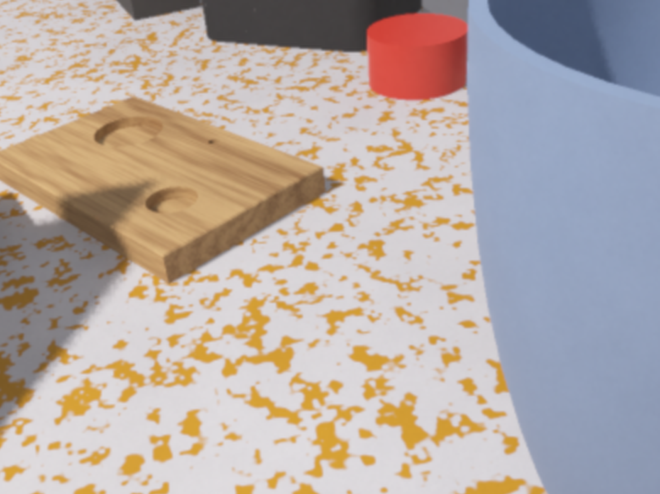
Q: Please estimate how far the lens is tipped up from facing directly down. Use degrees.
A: 56
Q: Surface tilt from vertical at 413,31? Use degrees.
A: 90
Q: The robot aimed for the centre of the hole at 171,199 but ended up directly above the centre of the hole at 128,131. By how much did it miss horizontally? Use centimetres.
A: 6.0
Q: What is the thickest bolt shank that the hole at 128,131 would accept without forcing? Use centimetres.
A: 2.6
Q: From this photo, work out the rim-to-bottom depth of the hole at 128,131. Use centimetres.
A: 0.4
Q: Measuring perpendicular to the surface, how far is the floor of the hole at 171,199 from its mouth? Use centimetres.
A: 0.4
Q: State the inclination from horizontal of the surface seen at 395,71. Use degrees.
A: 90
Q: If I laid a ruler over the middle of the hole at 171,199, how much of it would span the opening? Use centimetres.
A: 1.7
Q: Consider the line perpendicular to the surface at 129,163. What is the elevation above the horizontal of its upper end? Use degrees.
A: 90
